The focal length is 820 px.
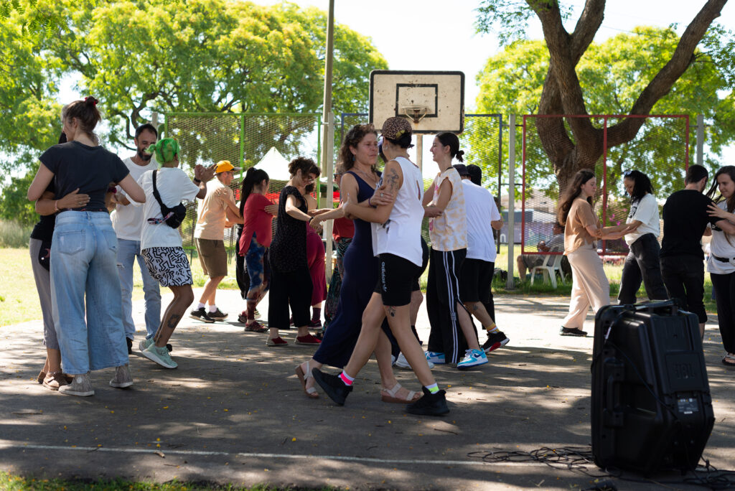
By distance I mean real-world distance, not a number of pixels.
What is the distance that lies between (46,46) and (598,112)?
25.4 m

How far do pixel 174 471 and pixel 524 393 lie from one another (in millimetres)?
2991

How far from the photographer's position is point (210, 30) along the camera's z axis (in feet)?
121

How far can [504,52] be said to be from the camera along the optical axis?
40094mm

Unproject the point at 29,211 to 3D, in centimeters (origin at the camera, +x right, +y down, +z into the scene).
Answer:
(-1509, -152, 3647)

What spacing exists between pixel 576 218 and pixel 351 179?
3.85 metres

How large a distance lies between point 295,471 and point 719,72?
711 inches

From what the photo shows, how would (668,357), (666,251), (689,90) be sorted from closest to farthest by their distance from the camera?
(668,357)
(666,251)
(689,90)

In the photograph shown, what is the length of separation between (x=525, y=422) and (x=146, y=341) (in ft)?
11.7

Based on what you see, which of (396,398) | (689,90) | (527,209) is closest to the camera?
(396,398)

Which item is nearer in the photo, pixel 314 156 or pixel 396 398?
pixel 396 398

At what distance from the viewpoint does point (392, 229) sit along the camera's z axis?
5434 mm

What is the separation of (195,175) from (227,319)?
11.6ft

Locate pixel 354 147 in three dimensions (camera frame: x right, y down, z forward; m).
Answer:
(-0.09, -0.72, 5.96)

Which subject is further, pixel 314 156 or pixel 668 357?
pixel 314 156

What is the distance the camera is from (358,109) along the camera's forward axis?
40.9 meters

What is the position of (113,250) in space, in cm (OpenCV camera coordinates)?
(-179, 4, 576)

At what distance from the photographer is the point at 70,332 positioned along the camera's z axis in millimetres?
5594

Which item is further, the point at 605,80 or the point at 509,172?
the point at 605,80

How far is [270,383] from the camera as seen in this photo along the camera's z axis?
639cm

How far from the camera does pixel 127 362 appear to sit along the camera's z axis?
19.4ft

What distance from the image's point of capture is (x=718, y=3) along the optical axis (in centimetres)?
1552

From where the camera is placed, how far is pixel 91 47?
121 ft
